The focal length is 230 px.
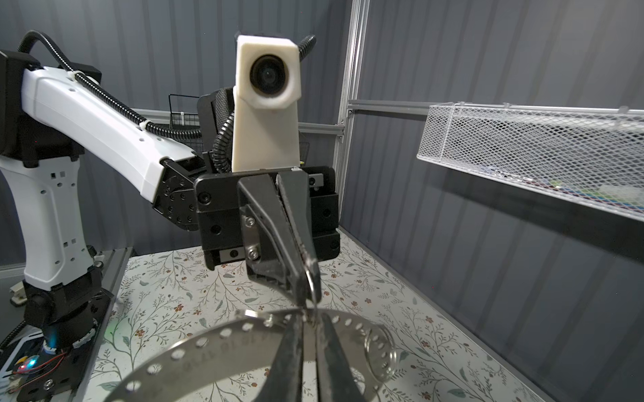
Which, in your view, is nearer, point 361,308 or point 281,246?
point 281,246

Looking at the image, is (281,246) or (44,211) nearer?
(281,246)

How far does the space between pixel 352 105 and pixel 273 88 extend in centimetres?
79.3

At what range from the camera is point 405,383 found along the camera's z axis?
1.414 ft

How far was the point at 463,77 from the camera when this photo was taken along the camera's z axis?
21.43 inches

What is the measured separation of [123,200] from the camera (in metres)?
0.641

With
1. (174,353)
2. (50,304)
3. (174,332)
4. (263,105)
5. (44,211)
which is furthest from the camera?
(174,332)

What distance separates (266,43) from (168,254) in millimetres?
746

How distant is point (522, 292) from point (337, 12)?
0.907 m

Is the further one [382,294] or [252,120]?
[382,294]

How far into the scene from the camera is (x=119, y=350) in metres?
0.408

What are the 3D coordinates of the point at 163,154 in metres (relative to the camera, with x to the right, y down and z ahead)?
(-0.173, -0.048, 0.238)

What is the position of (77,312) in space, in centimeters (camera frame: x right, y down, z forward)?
(-43.7, 18.7, 38.9)

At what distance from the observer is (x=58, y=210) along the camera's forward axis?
0.311 meters

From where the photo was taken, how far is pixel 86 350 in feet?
1.287

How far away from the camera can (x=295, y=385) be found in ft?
0.203

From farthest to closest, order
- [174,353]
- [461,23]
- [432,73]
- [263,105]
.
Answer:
[432,73]
[461,23]
[263,105]
[174,353]

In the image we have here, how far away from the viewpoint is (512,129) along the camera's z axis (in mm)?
401

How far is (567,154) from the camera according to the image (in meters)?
0.353

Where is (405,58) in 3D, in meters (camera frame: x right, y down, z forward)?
(0.242, -0.394, 0.675)

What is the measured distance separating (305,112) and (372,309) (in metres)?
0.641

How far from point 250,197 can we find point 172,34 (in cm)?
71.4

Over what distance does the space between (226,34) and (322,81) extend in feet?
1.110
